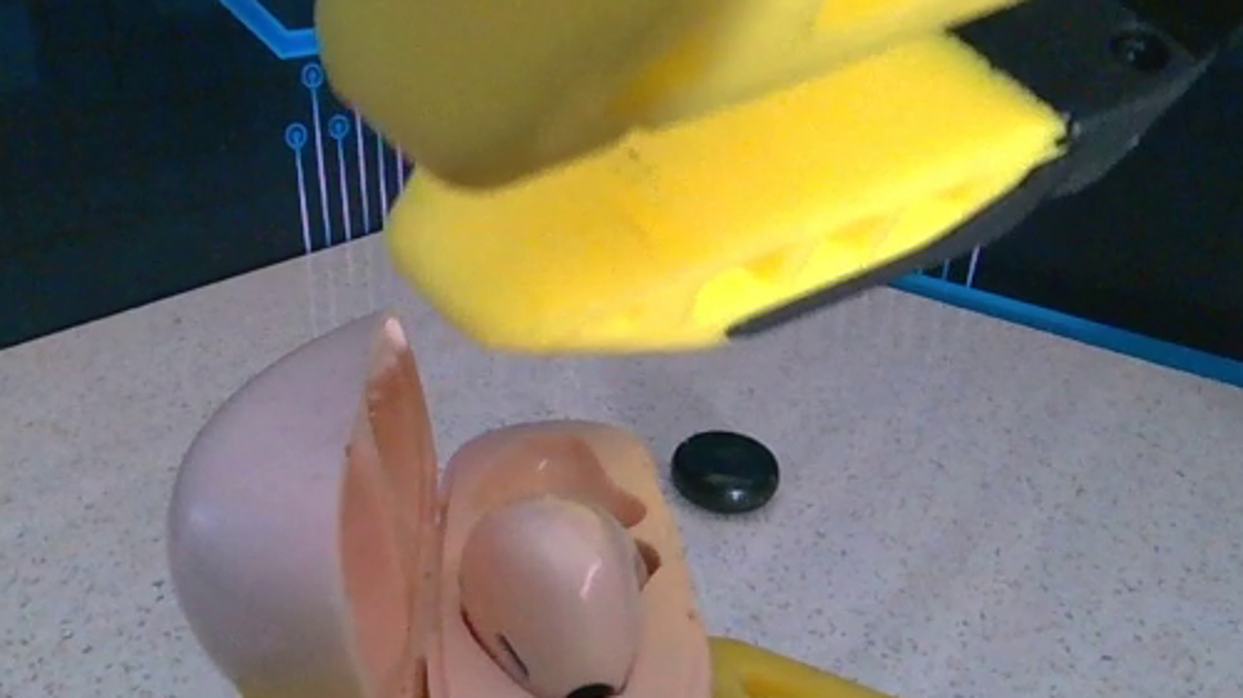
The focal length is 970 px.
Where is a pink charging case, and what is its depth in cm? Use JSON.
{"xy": [316, 535], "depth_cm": 5.9}
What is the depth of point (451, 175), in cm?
5.5
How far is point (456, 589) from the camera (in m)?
0.074
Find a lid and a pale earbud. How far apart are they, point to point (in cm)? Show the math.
Lid: at (307, 485), depth ≈ 6.2 cm
Pale earbud: at (550, 567), depth ≈ 6.6 cm
Gap across the image ≈ 1.7 cm
Depth gap = 6.6 − 6.2 = 0.4 cm
Total distance = √(gap across the image² + depth gap²) = √(1.7² + 0.4²) = 1.7 cm
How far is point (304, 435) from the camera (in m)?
0.067
